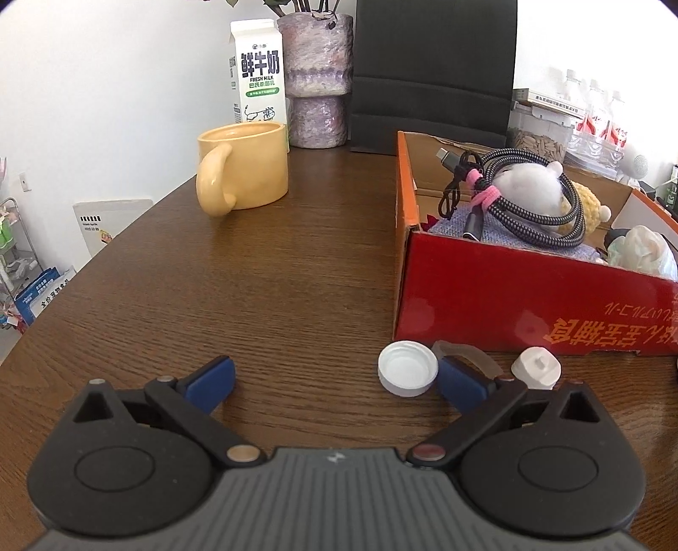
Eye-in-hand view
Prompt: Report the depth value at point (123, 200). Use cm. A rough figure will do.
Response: ~76 cm

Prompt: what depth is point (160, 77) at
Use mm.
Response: ~532 mm

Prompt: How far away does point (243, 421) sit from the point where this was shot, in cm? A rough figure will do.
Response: ~13 cm

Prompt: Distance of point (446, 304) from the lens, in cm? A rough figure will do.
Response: ~14 cm

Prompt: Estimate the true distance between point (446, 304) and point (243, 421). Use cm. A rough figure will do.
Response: ~11 cm

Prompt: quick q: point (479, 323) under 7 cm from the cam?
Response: nope

